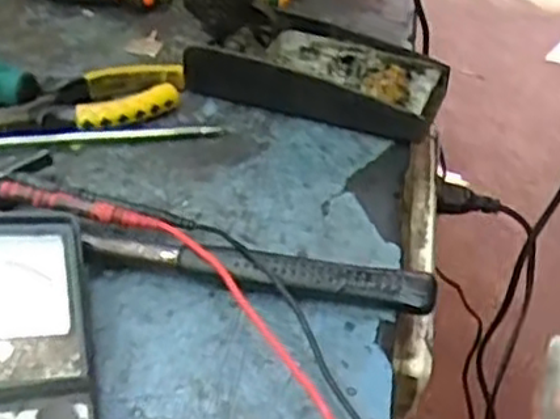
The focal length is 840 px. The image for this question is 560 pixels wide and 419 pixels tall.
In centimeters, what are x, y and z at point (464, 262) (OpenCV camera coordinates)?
(33.4, 9.6, 151.0)

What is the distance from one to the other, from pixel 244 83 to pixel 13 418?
0.276 meters

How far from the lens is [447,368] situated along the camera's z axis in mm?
1263

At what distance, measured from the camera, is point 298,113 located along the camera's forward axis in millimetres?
535

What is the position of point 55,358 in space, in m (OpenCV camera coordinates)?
(-0.087, 0.058, 0.334)

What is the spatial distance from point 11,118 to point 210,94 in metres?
0.123

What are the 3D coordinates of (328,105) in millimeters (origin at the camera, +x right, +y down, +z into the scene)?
(30, -64, 517)

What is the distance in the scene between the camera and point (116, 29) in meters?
0.623

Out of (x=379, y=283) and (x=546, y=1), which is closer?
(x=379, y=283)

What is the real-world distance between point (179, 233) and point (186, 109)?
0.138 m

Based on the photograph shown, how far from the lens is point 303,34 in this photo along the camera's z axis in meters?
0.570

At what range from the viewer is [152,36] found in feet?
2.002

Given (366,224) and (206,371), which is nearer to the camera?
(206,371)

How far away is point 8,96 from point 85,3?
0.152 metres

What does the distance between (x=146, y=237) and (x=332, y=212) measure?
0.338 ft

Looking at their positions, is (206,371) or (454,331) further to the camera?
(454,331)

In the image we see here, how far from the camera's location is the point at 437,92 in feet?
1.797

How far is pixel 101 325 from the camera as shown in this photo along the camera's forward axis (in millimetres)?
407

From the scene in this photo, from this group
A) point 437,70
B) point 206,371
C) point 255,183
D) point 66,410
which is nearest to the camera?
point 66,410

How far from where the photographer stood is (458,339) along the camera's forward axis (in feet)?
4.078

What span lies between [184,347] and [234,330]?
0.025 metres

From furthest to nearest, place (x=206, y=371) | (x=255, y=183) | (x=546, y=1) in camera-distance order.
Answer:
(x=546, y=1) > (x=255, y=183) > (x=206, y=371)

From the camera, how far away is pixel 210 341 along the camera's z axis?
40.3 cm
